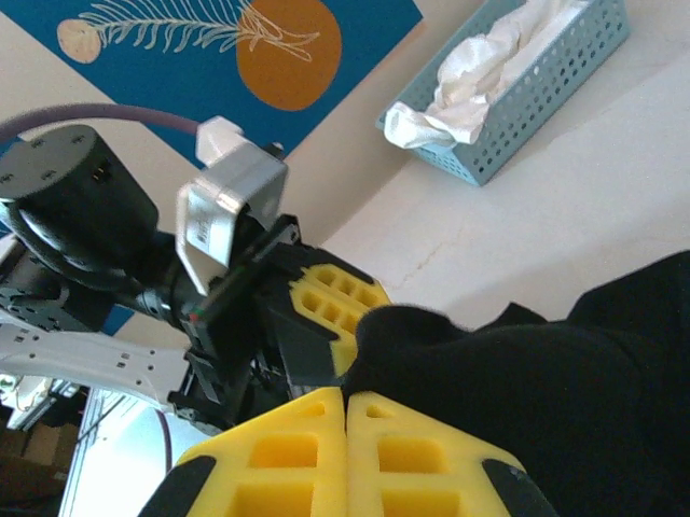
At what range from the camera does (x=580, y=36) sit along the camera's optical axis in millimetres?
492

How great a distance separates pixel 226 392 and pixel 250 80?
0.523 meters

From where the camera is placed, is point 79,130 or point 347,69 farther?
point 347,69

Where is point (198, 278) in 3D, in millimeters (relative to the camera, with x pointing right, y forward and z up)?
(-71, 207, -10)

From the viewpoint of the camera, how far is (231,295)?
0.663 ft

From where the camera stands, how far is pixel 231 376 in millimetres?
220

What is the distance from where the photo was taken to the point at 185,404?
0.438m

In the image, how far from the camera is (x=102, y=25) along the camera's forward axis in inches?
21.20

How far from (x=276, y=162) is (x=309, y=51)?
1.669 ft

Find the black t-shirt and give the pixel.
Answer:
(538, 400)

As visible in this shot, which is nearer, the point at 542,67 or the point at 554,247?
the point at 554,247

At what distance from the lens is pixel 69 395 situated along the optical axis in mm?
1176

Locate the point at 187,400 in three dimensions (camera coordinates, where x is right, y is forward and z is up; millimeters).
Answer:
(-163, 442, -149)

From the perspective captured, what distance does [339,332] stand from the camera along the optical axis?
202mm

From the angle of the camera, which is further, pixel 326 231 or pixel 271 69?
pixel 326 231

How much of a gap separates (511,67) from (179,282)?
0.475m

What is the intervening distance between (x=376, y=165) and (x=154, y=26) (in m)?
0.390

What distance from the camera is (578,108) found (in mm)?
514
